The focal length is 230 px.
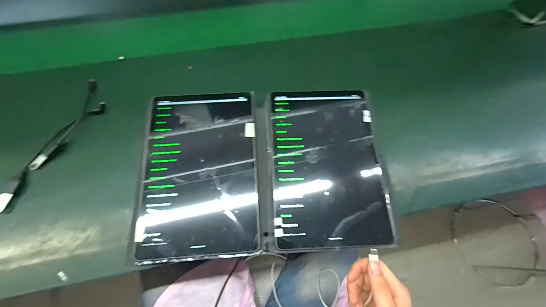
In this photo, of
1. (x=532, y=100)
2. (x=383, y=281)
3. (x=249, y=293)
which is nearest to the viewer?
(x=383, y=281)

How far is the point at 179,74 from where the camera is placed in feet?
1.527

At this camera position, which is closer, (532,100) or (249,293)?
(249,293)

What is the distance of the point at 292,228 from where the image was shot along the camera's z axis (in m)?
0.324

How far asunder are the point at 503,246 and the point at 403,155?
0.600m

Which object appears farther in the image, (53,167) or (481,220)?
(481,220)

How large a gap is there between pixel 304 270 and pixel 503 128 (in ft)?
2.829

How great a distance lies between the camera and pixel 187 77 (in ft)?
1.542

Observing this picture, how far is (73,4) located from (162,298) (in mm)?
832

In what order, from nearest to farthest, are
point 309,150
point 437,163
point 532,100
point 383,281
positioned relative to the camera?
point 383,281, point 309,150, point 532,100, point 437,163

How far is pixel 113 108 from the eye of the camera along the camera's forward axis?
43.3 cm

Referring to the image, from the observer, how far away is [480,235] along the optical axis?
107.5 cm

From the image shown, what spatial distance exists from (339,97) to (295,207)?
20.9cm

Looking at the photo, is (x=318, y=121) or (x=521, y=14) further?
(x=521, y=14)

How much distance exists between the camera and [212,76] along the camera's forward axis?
0.480 meters

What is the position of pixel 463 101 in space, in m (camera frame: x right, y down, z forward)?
(0.718, -0.195, 0.868)

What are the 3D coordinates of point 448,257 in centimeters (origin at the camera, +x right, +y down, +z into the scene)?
(79.7, 47.1, 104.3)

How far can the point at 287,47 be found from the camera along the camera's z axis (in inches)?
18.56

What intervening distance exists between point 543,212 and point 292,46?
3.138ft

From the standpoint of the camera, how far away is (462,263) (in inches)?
40.45

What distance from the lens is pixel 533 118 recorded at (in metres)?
0.722

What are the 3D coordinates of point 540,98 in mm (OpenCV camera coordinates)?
(809, -167, 695)

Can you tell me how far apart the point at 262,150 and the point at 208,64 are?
235 mm
